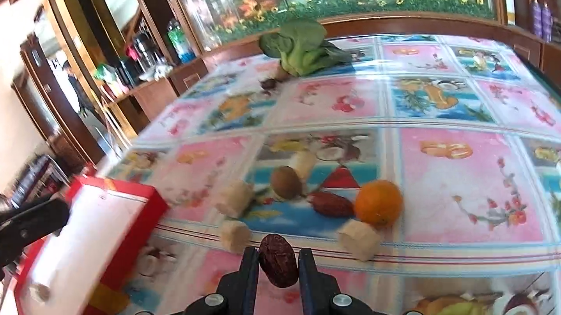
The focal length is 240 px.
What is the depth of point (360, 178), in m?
0.179
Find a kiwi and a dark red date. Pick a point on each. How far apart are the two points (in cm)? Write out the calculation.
Kiwi: pixel (285, 182), depth ≈ 17.8 cm
Dark red date: pixel (278, 260), depth ≈ 11.3 cm
Difference across the image ≈ 4.0 cm
Depth difference = 17.8 − 11.3 = 6.5 cm
Distance = √(difference across the image² + depth difference²) = √(4.0² + 6.5²) = 7.6 cm
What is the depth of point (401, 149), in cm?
18.5
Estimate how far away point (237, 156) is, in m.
0.253
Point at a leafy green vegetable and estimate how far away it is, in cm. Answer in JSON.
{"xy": [300, 45], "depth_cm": 32.9}
